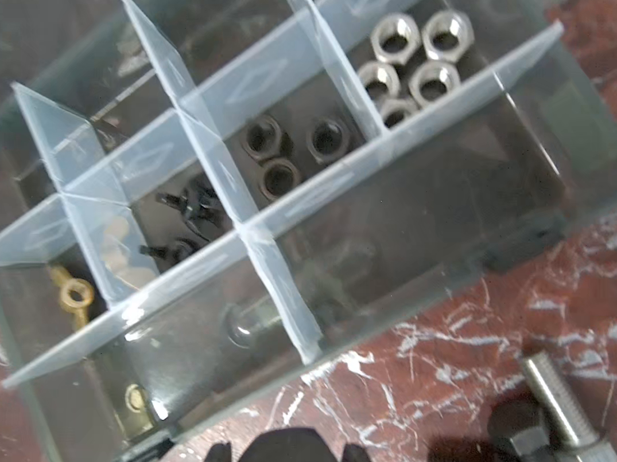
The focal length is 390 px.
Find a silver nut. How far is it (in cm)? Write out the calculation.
Location: (394, 38)
Edges: (389, 14), (402, 65)
Size in the image = sqrt((402 - 389)**2 + (65 - 14)**2) = 53 px
Actual size ~ 2.7 cm
Depth = focal length * actual size / size in the image = 390 * 2.7 / 53 = 19.9 cm
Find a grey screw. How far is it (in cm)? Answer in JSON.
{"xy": [589, 456], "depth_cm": 16.9}
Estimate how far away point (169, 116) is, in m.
0.183
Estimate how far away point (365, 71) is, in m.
0.205
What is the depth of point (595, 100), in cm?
15.3
